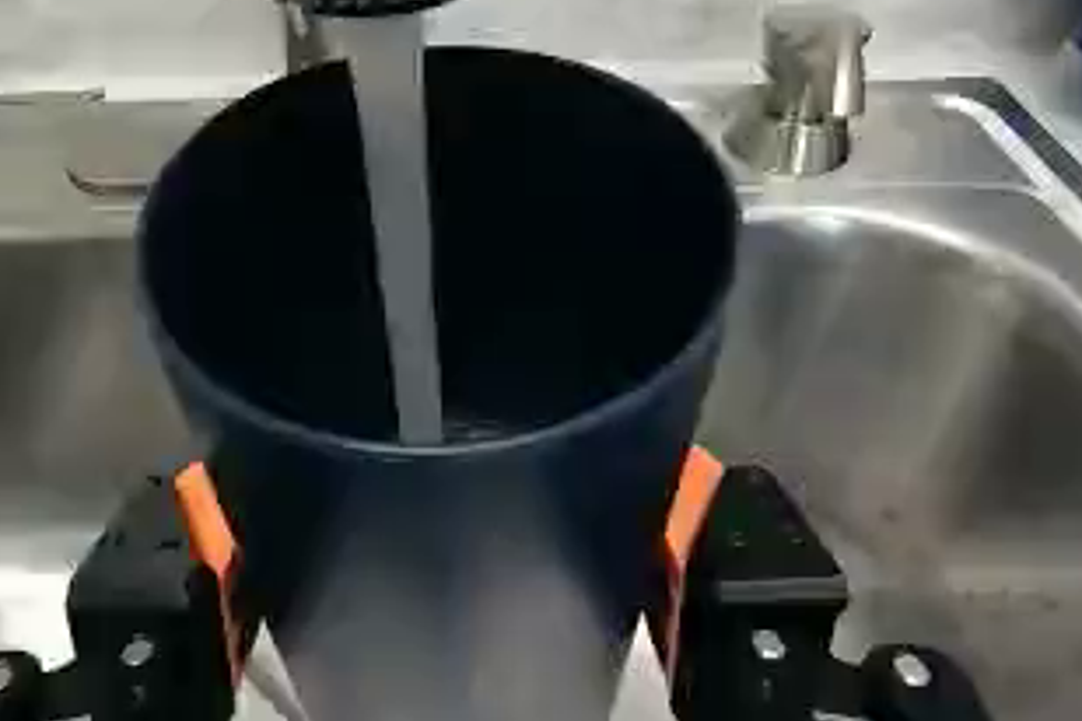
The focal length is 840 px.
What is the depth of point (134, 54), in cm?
43.6
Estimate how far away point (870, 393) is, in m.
0.37
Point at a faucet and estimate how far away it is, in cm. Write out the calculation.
Location: (789, 127)
Endpoints: (777, 172), (831, 9)
Apparent size = √((831 − 777)² + (172 − 9)²) = 172 px
True size ≈ 6.8 cm
Depth = focal length × true size ÷ apparent size = 840 × 6.8 ÷ 172 = 33.2 cm
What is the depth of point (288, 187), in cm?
12.3
